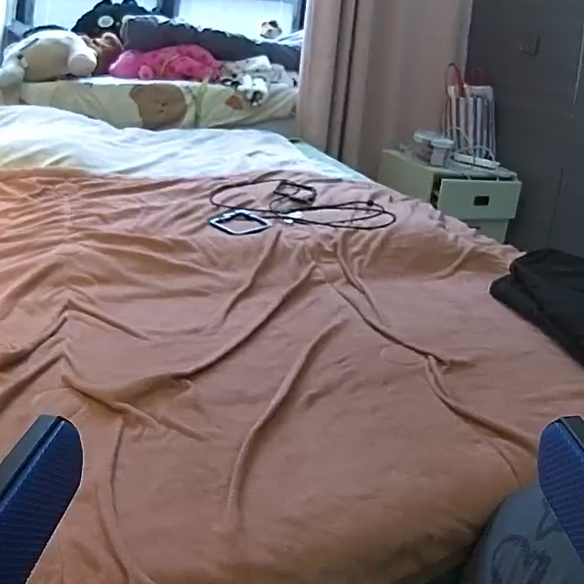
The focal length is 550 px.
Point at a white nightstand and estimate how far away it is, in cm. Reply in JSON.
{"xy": [481, 198], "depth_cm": 185.5}
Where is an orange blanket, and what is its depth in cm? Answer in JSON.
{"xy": [301, 417], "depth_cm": 50.1}
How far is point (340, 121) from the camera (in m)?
1.981
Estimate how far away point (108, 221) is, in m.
0.930
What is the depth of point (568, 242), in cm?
175.2
